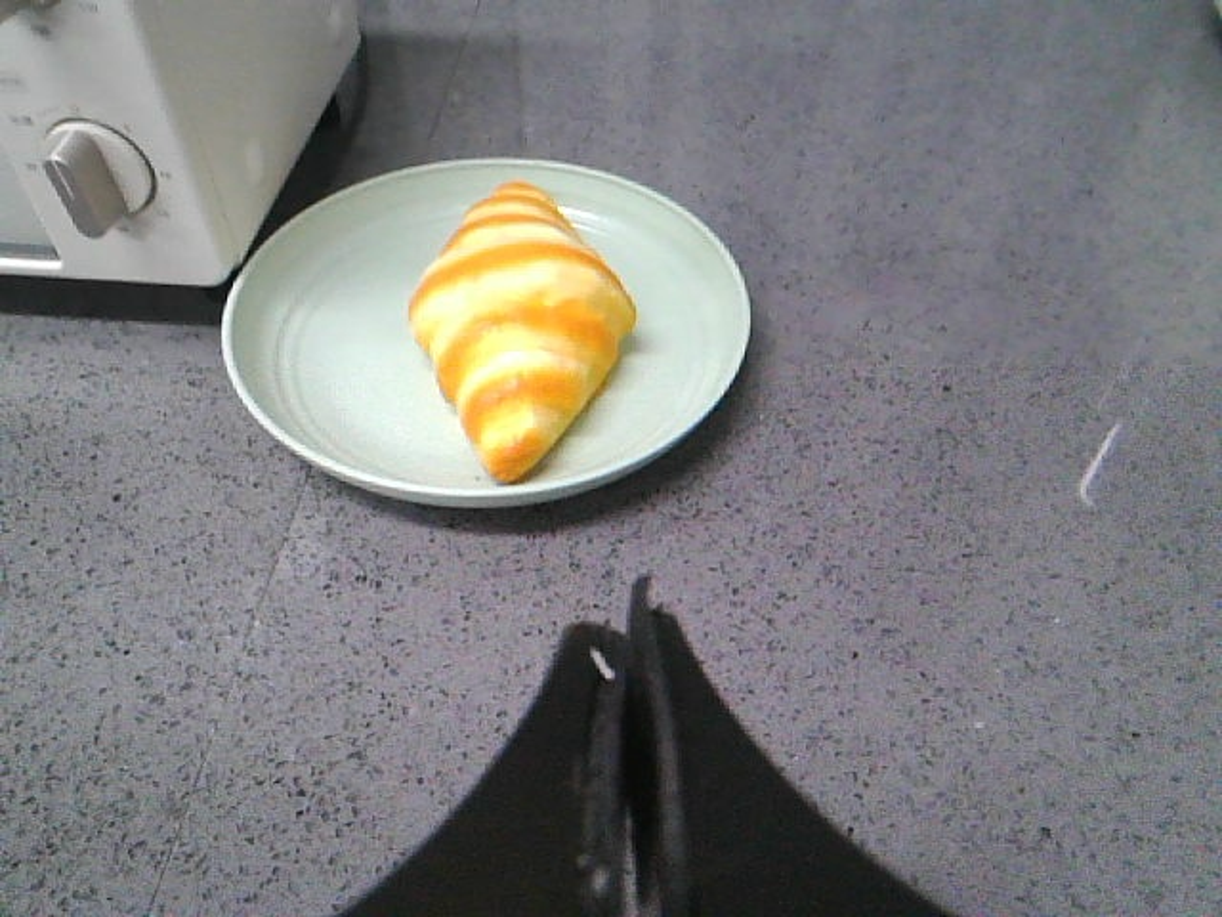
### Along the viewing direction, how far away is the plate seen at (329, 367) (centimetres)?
Approx. 36.2 centimetres

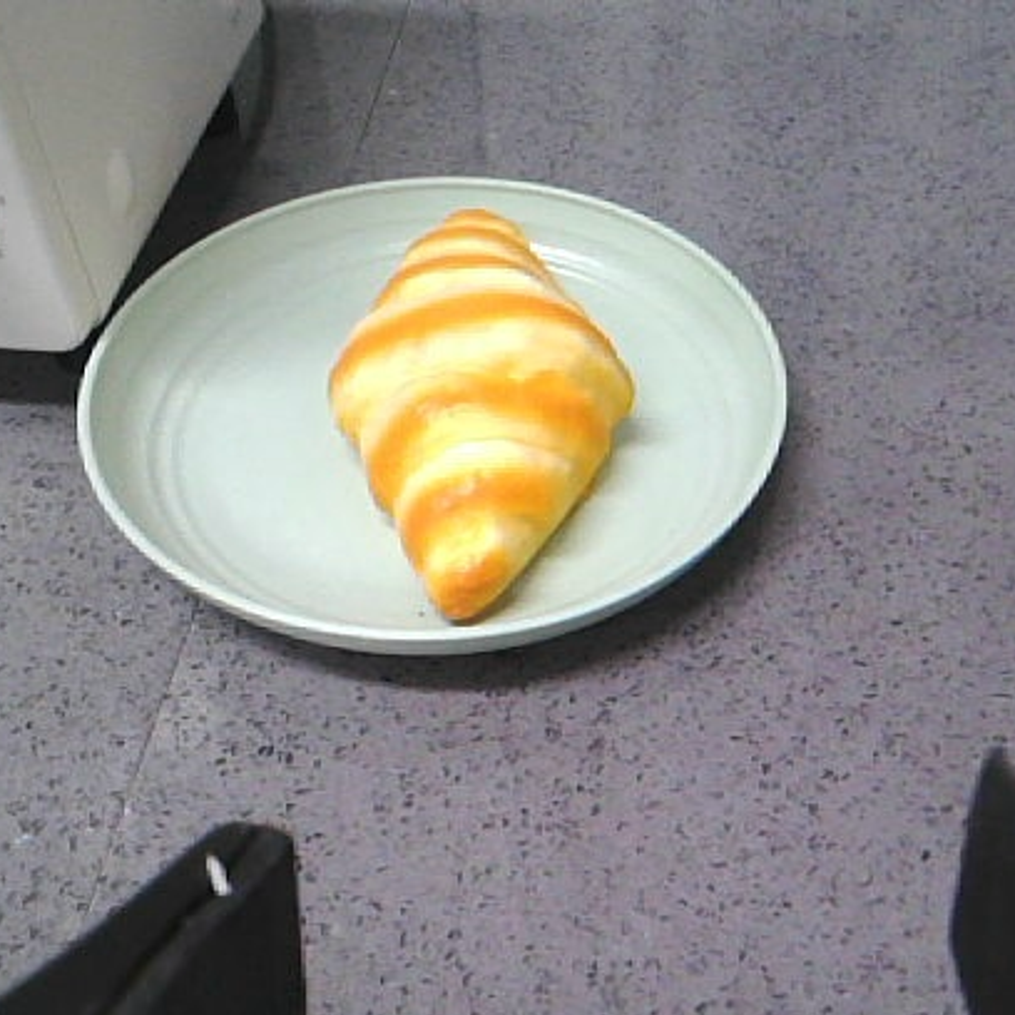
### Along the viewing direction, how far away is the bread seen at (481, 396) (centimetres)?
Approx. 31.6 centimetres

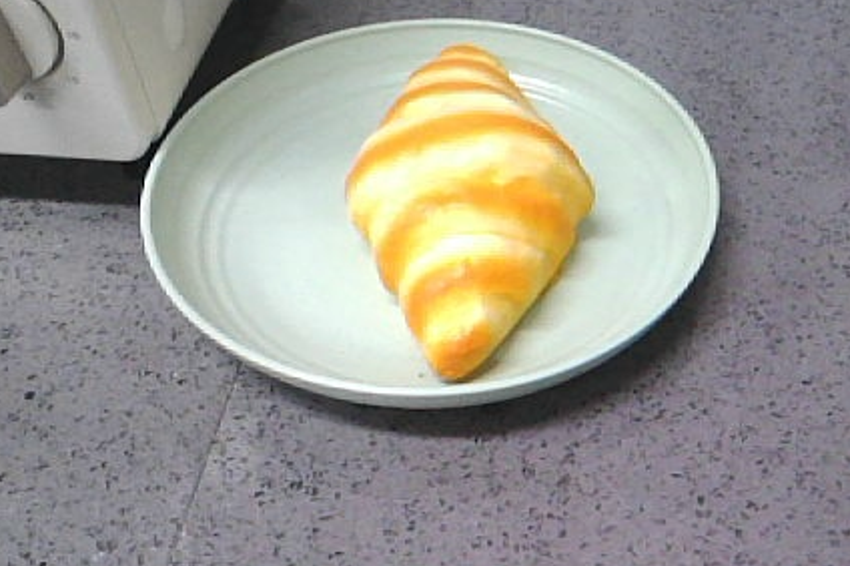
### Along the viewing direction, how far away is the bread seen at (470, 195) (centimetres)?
Approx. 31.3 centimetres

